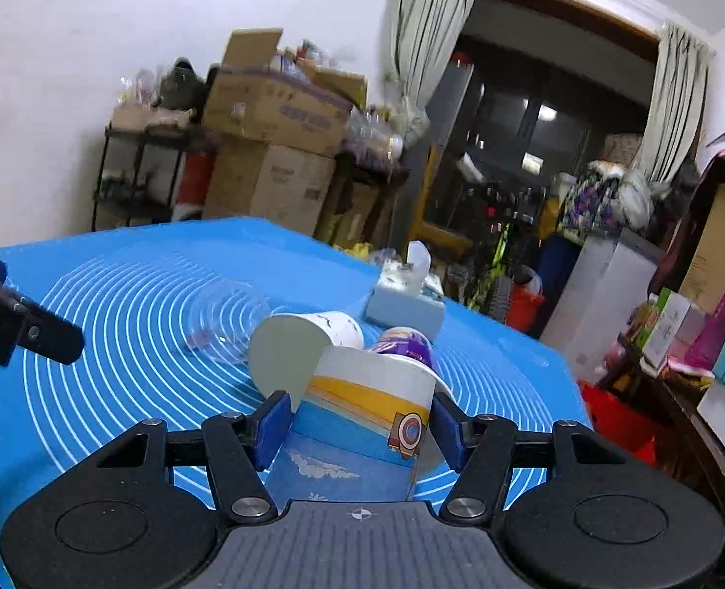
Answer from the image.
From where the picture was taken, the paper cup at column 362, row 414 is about 12.0 cm away.
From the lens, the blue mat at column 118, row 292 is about 29.6 cm away.
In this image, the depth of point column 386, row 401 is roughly 12.3 cm.
